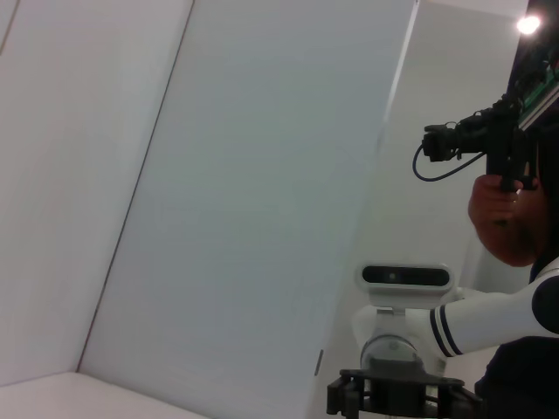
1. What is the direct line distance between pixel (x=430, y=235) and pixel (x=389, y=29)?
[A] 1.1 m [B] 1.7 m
A
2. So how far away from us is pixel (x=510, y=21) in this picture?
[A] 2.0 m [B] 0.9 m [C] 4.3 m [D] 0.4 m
A
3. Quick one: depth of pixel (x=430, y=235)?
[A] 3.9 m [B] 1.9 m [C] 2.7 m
B
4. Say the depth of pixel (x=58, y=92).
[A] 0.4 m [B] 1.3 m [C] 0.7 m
C
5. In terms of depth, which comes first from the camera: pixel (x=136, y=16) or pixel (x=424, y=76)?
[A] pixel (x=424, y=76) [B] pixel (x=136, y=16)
B
